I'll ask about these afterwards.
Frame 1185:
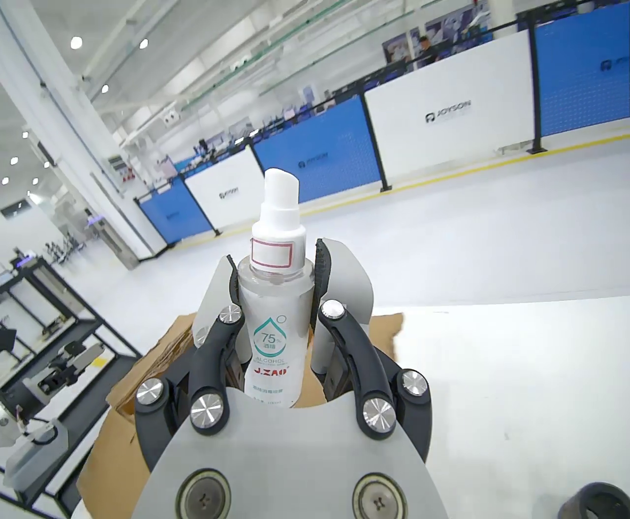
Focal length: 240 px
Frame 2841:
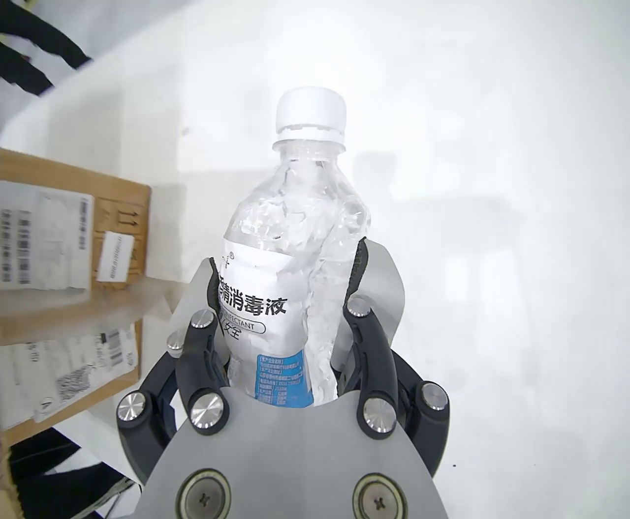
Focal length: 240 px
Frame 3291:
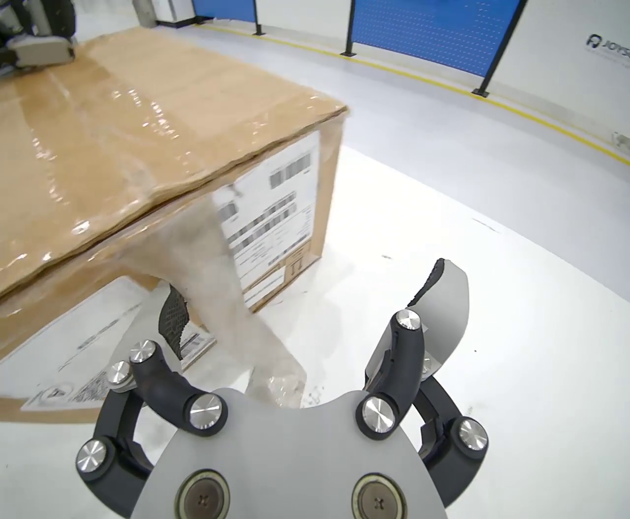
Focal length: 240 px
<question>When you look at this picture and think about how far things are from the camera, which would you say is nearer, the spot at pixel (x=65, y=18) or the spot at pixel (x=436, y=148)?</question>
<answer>spot at pixel (x=65, y=18)</answer>
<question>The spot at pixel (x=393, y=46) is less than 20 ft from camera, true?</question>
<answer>yes</answer>
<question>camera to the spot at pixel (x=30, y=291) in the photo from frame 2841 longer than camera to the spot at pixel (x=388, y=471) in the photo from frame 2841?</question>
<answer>yes</answer>
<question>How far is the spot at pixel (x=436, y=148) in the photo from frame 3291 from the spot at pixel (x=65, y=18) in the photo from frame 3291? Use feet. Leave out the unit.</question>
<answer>5.8</answer>
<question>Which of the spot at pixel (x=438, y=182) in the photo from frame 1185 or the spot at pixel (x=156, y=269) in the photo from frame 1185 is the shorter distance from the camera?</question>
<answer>spot at pixel (x=438, y=182) in the photo from frame 1185</answer>
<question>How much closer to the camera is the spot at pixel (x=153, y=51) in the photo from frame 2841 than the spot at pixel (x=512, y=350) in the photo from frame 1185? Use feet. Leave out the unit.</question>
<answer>0.3</answer>
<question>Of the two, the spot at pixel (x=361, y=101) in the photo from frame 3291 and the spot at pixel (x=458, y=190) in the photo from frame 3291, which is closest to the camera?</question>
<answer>spot at pixel (x=458, y=190) in the photo from frame 3291</answer>
